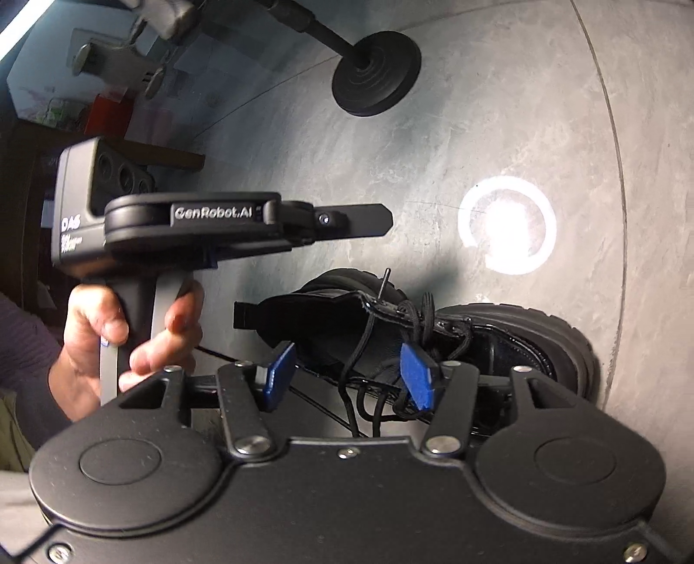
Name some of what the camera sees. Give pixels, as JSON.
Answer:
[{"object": "black lace-up boot", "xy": [498, 347]}]

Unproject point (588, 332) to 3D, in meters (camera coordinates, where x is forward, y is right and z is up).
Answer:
(0.179, 0.168, -0.040)

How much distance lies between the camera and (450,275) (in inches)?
9.93

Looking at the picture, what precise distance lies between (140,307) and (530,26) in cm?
38.3

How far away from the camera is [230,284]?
463 mm

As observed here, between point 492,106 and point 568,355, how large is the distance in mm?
206

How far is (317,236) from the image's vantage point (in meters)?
0.17

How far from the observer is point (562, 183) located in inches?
7.68

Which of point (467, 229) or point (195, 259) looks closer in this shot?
point (195, 259)

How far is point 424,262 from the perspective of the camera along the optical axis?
0.27m

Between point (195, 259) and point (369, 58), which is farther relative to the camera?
point (369, 58)

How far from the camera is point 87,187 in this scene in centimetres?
12.9

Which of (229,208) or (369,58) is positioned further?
(369,58)

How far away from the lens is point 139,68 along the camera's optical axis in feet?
0.54

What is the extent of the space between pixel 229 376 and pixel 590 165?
258 millimetres

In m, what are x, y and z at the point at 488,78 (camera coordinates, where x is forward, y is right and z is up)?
(0.231, 0.125, 0.176)

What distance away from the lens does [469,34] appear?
23.9 centimetres

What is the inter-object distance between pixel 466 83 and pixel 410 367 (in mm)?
259
